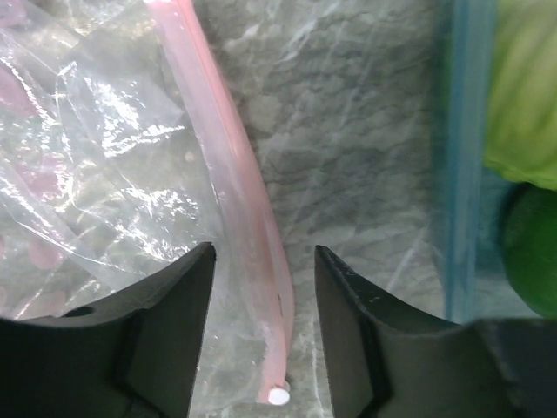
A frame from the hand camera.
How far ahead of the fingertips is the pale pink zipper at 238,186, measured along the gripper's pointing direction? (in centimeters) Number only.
4.4
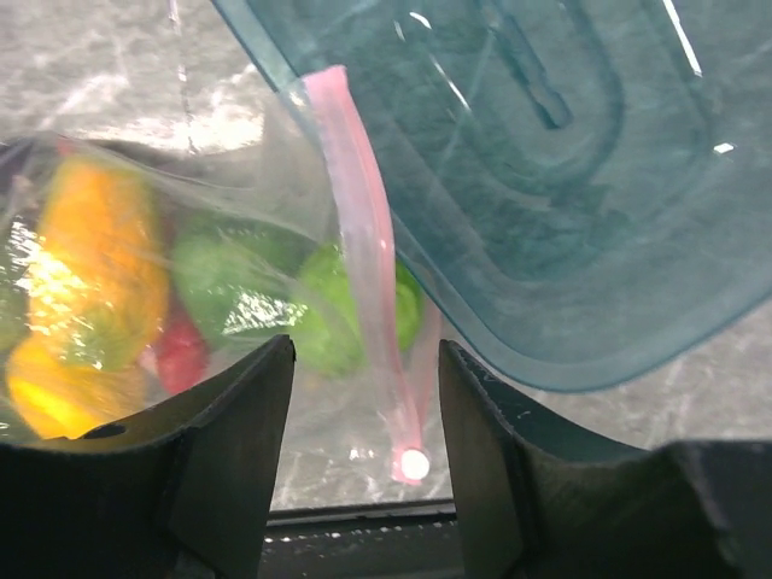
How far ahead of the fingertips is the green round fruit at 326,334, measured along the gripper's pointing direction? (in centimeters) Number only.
5.1
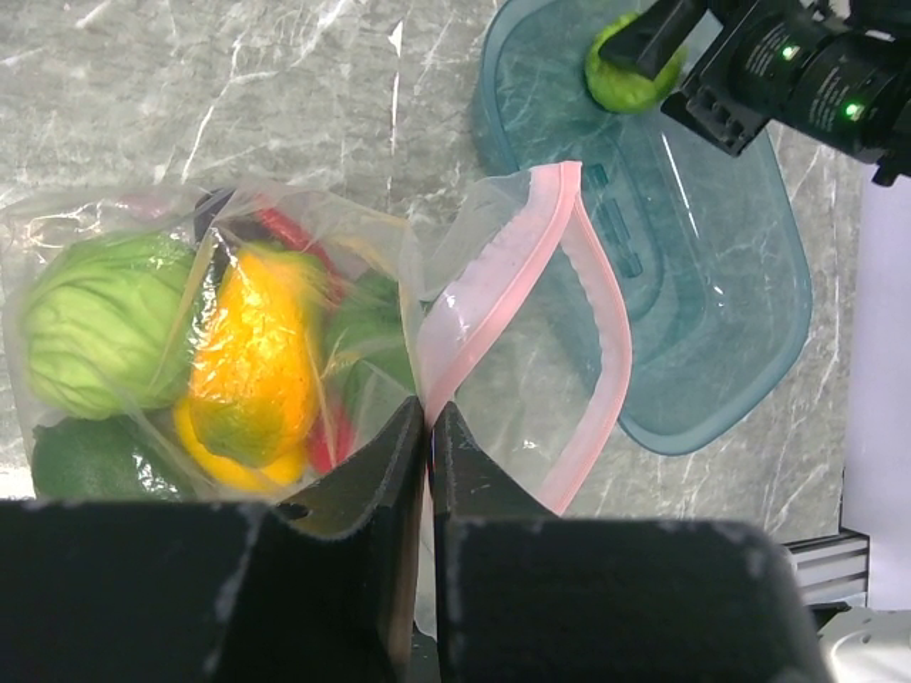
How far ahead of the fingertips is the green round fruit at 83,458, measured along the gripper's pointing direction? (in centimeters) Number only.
4.6
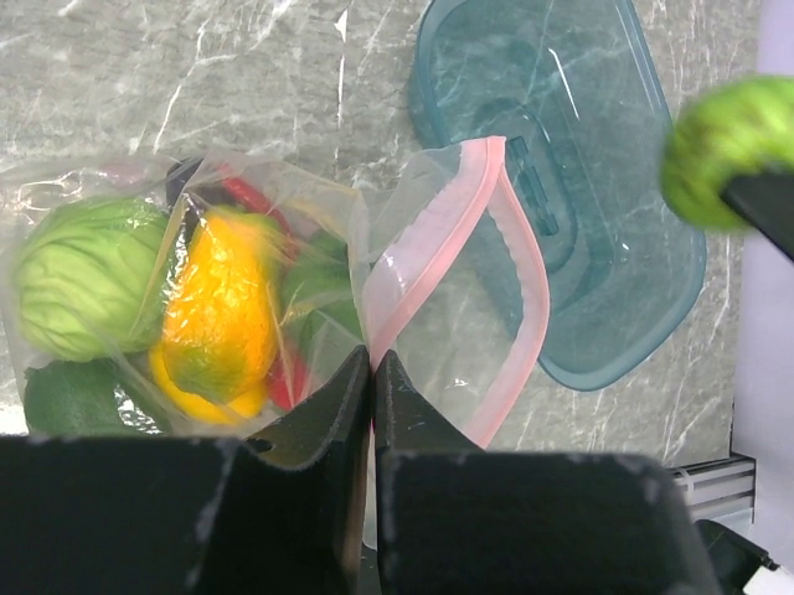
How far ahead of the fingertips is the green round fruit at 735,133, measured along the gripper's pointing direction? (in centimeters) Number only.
11.1
